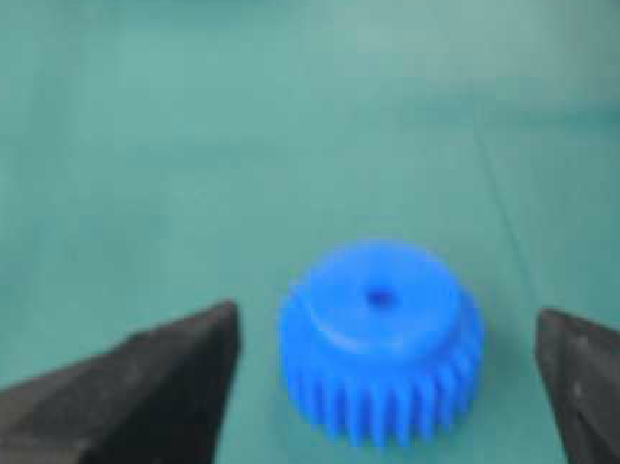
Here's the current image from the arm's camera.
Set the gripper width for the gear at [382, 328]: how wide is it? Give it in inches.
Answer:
I'd estimate 3.0 in.
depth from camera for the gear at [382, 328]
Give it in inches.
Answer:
Approximately 13.4 in.
